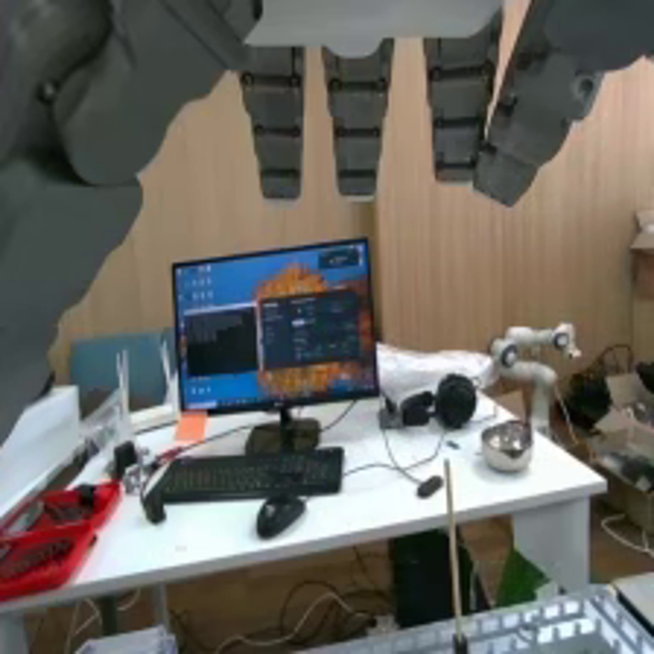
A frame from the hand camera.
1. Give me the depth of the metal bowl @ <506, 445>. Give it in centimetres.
Roughly 85.9cm
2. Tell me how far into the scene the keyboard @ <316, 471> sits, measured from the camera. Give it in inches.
Roughly 36.1in
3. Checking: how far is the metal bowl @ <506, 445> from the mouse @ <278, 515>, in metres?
Roughly 0.494m
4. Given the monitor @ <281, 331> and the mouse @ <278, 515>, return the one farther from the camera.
The monitor
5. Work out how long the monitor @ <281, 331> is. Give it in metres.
Roughly 0.530m
